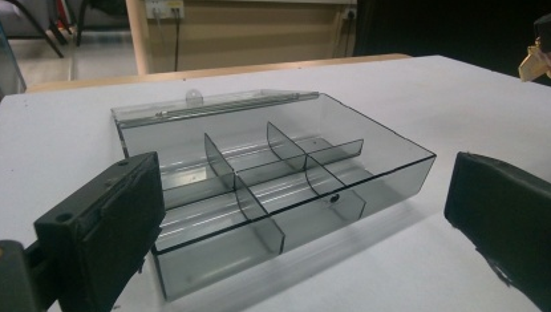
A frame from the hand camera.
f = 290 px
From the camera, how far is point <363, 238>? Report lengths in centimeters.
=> ~18.8 centimeters.
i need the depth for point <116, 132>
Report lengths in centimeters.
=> ~27.8 centimeters.
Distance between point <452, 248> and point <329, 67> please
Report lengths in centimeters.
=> ~41.2 centimeters.
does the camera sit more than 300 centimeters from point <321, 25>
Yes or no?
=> No.
